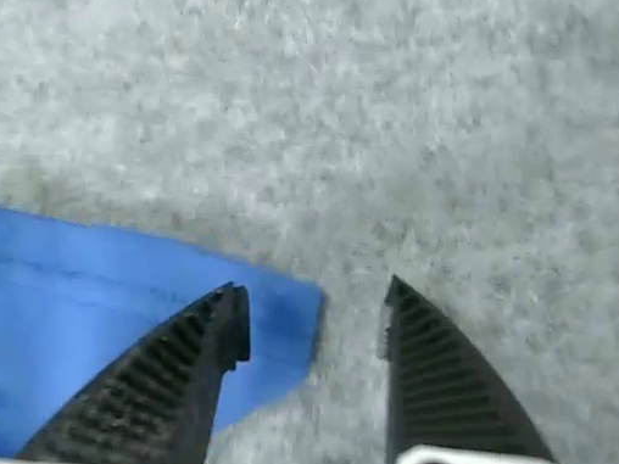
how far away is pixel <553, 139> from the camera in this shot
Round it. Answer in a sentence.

The distance from the camera to pixel <553, 139> is 14 cm.

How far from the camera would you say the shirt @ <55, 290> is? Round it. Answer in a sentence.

Looking through the camera, the shirt @ <55, 290> is about 15 cm away.

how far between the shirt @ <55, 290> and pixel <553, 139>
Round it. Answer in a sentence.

The shirt @ <55, 290> and pixel <553, 139> are 14 cm apart.

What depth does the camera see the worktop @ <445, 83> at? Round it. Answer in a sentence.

The depth of the worktop @ <445, 83> is 14 cm.

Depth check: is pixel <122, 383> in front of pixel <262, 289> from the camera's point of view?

yes

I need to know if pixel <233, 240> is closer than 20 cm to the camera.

yes

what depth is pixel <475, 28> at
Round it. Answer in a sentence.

In this image, the depth of pixel <475, 28> is roughly 14 cm.

